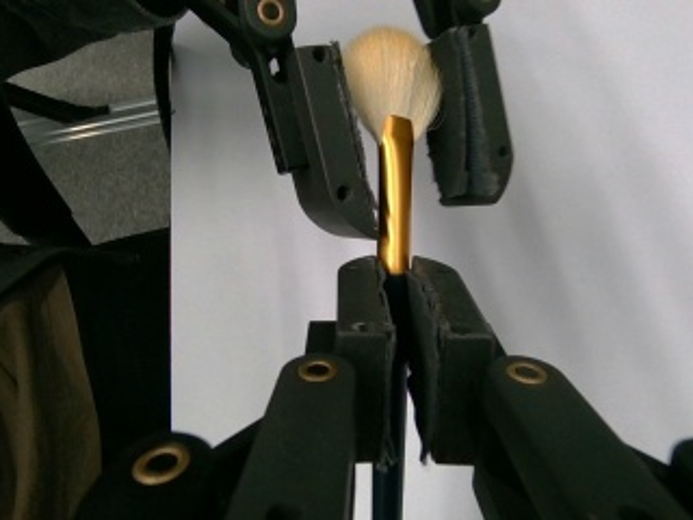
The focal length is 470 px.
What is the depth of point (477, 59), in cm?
11.4
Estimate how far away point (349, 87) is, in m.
0.092
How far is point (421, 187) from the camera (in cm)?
23.3
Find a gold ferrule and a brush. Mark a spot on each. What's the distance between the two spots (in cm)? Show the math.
Gold ferrule: at (395, 146), depth: about 9.1 cm
Brush: at (393, 76), depth: about 9.2 cm
Gap across the image: about 1.4 cm
Depth gap = 9.2 - 9.1 = 0.1 cm
Total distance = sqrt(gap across the image^2 + depth gap^2) = sqrt(1.4^2 + 0.1^2) = 1.4 cm
